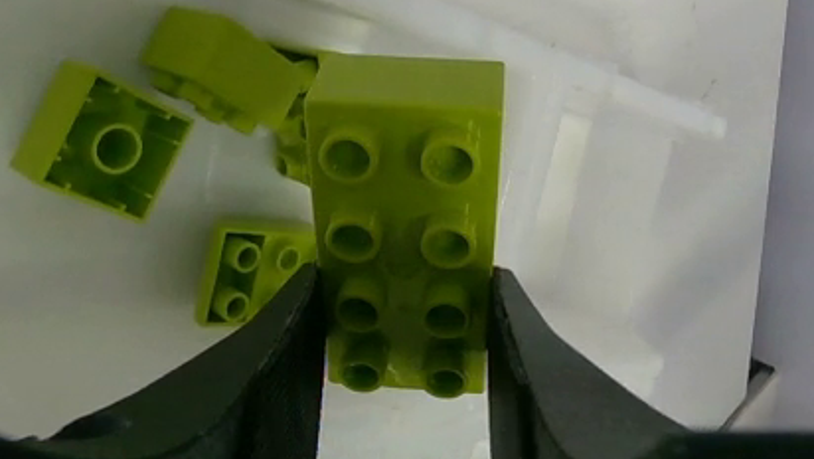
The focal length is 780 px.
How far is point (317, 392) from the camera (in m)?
0.132
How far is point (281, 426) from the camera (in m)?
0.102
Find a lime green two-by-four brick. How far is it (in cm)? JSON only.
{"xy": [202, 56], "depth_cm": 20.2}
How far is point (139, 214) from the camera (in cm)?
20.6
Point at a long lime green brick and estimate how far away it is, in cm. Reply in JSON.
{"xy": [400, 129], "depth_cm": 11.7}
